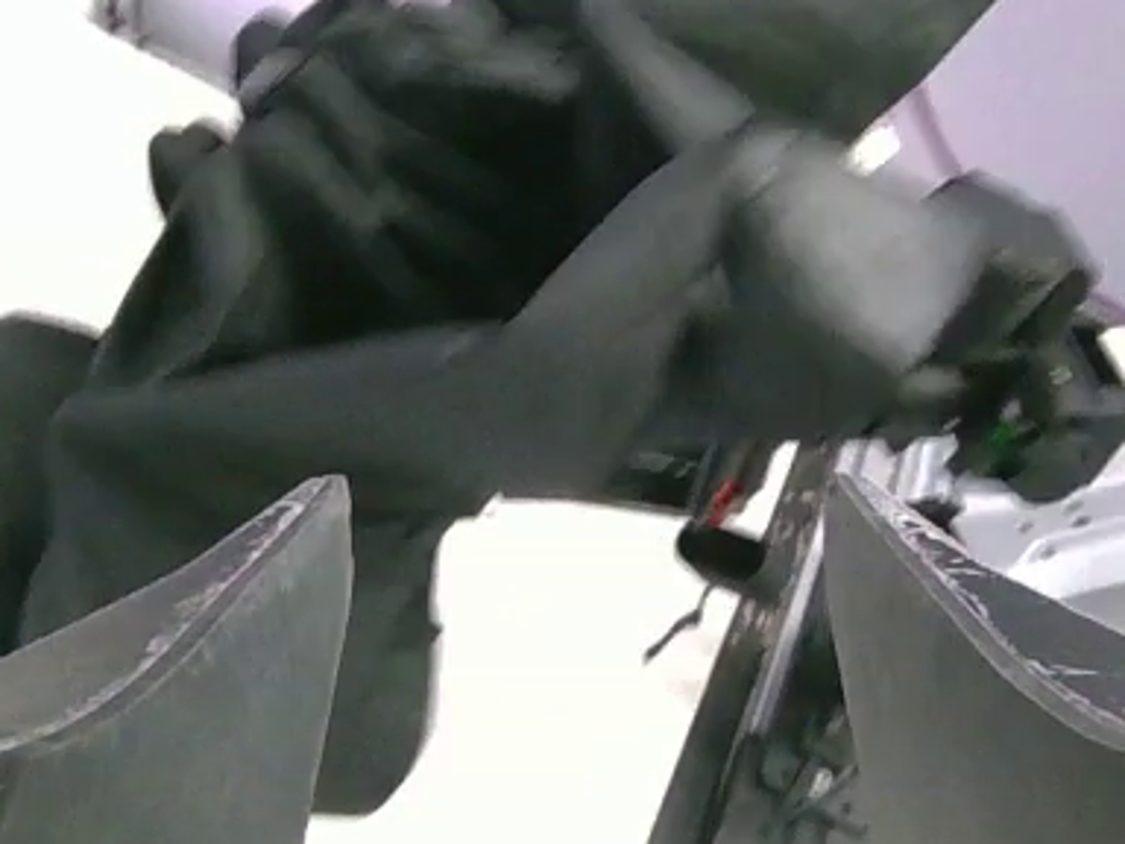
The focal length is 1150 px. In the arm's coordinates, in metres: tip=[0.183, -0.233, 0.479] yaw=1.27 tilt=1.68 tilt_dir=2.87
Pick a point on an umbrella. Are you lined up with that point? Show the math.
Umbrella: pixel (534, 235)
Where the gripper would land if lowered vertically: below the picture
Offset right in the picture ≈ 0.011 m
Offset up in the picture ≈ 0.168 m
Picture right, in the arm's axes = (cos(yaw), sin(yaw)) = (cos(1.27), sin(1.27)) = (0.296, 0.955)
Picture up, in the arm's axes = (-sin(yaw), cos(yaw)) = (-0.955, 0.296)
Move = offset right × picture right + offset up × picture up = 0.011 × (0.296, 0.955) + 0.168 × (-0.955, 0.296) = (-0.157, 0.060) m
Goal = tip + move = (0.183, -0.233) + (-0.157, 0.060) = (0.026, -0.173) m
Length of the move = √((-0.157)² + 0.060²) = 0.168 m
Lined up (within 0.02 m)? 0.168 ≥ 0.02, so no
